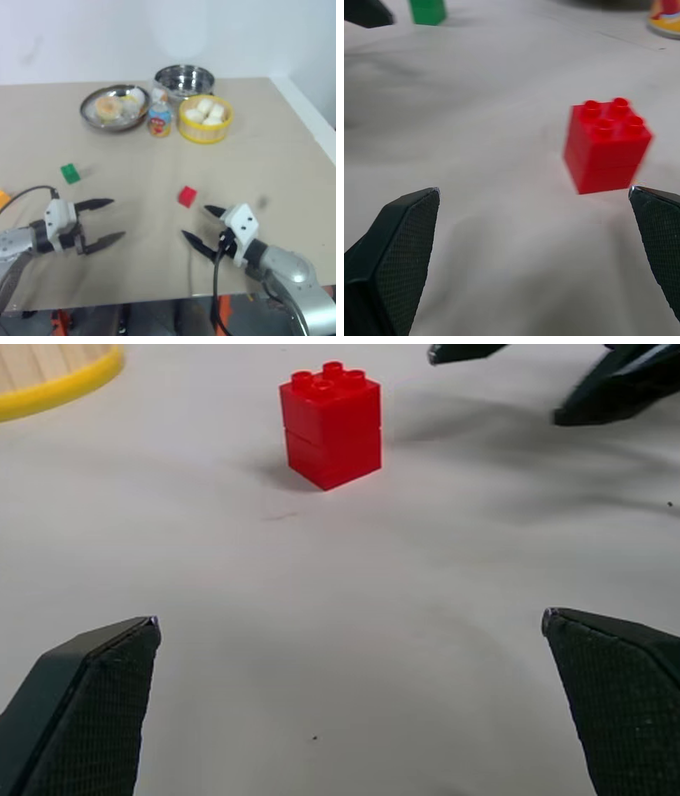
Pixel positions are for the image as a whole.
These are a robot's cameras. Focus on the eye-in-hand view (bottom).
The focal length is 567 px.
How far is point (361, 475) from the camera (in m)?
0.236
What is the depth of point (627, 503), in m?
0.199
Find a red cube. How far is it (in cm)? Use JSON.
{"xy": [333, 428], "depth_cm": 21.5}
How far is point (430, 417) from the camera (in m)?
0.271
